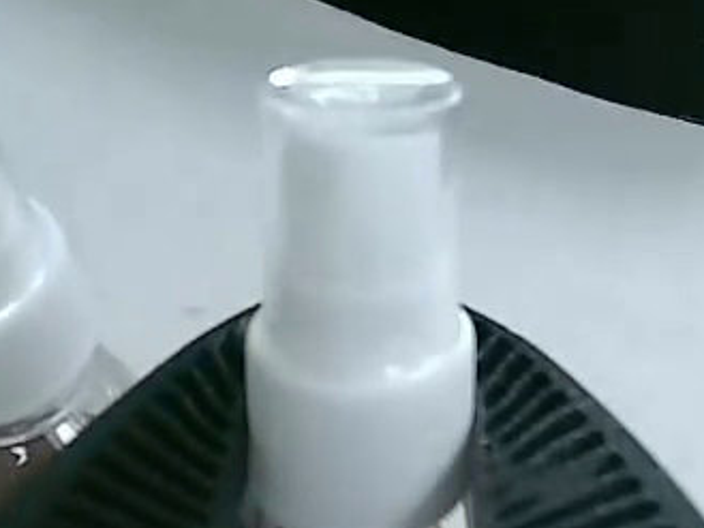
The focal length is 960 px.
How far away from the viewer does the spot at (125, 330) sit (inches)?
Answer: Around 10.9in.
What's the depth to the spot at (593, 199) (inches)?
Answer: Around 14.1in.
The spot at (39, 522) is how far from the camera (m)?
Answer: Around 0.093m.
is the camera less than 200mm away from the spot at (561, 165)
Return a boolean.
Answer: False
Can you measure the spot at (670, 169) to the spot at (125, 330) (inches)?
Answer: Around 8.9in.
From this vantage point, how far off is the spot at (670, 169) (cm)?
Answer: Around 38.3cm.
